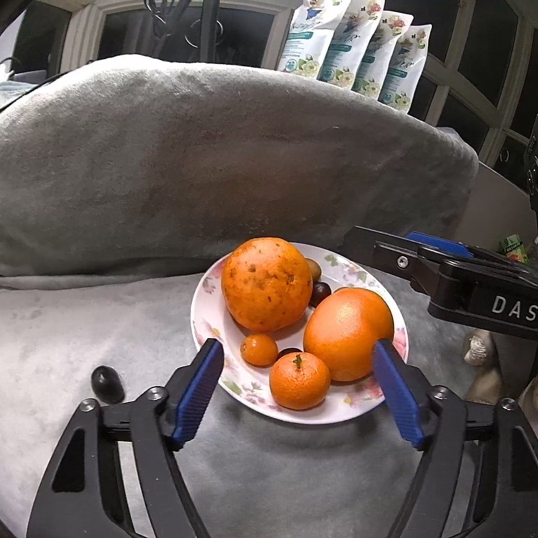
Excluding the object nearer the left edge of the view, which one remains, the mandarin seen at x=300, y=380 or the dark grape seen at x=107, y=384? The mandarin.
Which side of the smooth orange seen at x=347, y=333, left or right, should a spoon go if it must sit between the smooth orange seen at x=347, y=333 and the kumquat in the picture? Left.
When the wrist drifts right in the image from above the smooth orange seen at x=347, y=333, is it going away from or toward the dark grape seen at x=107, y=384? Away from.
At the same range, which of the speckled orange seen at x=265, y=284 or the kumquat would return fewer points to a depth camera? The kumquat.
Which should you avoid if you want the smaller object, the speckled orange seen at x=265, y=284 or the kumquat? The speckled orange.
